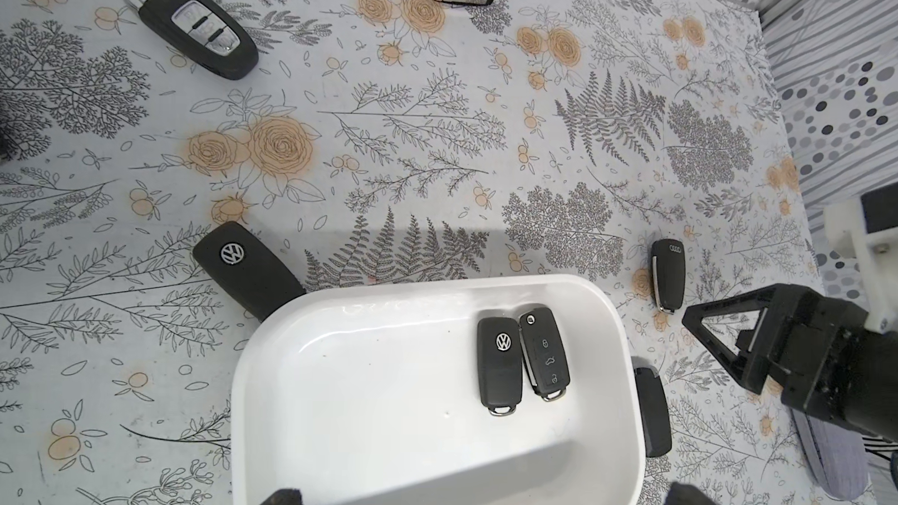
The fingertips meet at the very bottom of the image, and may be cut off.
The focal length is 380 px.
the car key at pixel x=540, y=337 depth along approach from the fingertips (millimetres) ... 190
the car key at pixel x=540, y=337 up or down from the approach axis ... down
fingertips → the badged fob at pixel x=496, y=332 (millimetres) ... 192
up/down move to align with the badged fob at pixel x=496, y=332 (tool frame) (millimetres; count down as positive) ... 68
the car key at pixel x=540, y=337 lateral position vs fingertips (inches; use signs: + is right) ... 2
